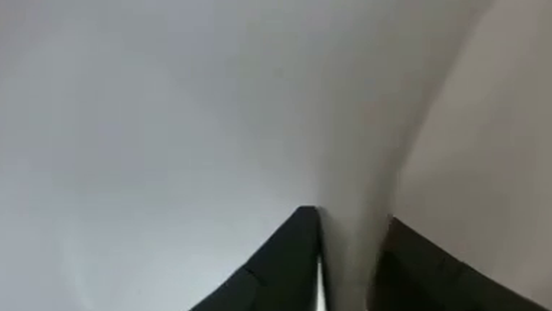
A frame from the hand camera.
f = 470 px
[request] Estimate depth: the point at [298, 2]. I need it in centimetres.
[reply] 10.9 centimeters
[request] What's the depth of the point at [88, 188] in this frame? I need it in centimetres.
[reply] 10.5 centimeters
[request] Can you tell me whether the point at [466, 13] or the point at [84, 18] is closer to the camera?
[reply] The point at [84, 18]
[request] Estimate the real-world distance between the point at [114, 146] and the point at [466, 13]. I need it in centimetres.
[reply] 9.4 centimeters
